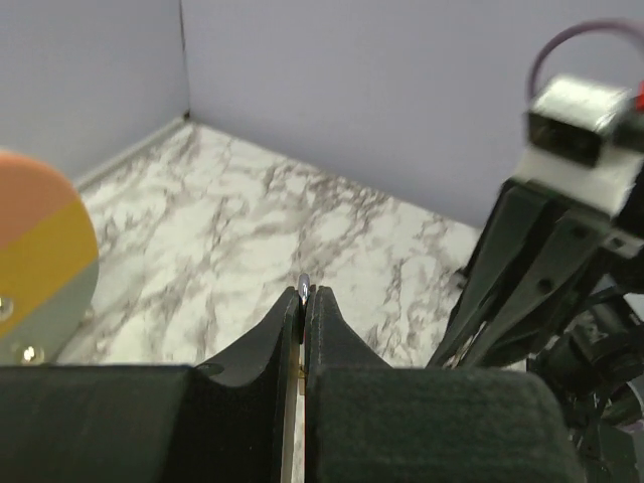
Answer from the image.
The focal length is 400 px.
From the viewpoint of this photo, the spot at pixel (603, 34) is 52.2cm away.
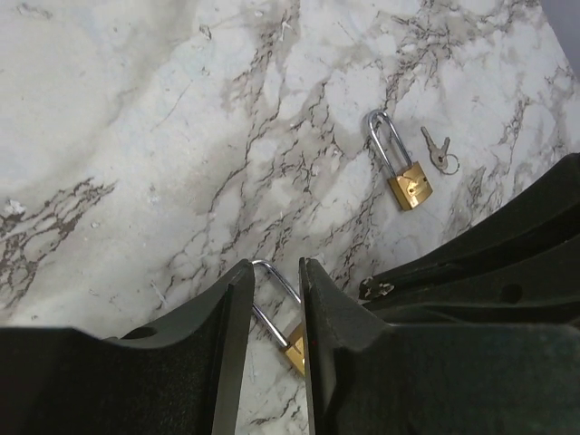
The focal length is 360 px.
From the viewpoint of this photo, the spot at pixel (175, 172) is 17.6cm away.
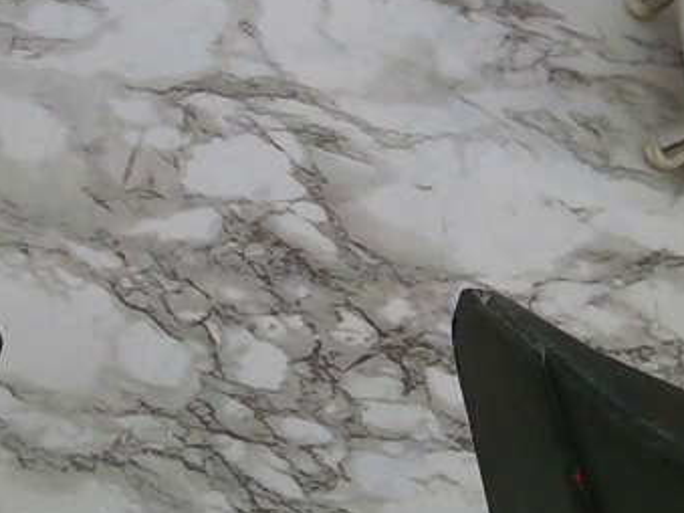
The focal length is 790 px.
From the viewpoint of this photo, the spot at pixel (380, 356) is 34.7cm away.
